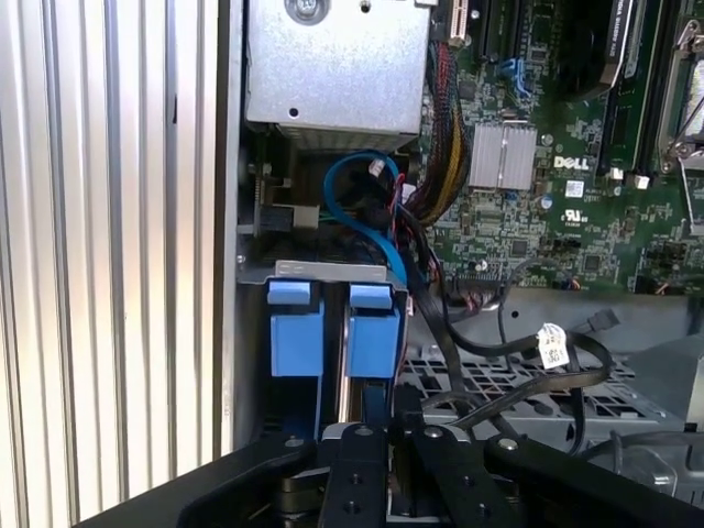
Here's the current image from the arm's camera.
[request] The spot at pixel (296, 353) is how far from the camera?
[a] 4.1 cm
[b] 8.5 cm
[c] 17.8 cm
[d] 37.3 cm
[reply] [c]
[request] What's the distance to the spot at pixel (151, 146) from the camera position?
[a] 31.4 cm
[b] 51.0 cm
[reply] [a]
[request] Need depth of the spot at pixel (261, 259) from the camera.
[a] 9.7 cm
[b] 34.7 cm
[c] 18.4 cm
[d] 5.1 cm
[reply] [c]
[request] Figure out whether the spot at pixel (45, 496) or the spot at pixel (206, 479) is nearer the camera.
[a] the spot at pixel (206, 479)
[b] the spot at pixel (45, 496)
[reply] [a]
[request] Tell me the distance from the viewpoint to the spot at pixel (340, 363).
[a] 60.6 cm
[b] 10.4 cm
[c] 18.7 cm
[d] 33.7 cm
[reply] [c]
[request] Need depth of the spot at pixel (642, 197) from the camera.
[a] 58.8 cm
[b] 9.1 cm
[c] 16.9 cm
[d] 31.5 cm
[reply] [d]
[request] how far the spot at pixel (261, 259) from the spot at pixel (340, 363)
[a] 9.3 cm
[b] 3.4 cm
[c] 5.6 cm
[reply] [c]
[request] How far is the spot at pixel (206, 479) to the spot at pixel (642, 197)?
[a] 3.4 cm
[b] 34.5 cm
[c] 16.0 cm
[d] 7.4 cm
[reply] [b]
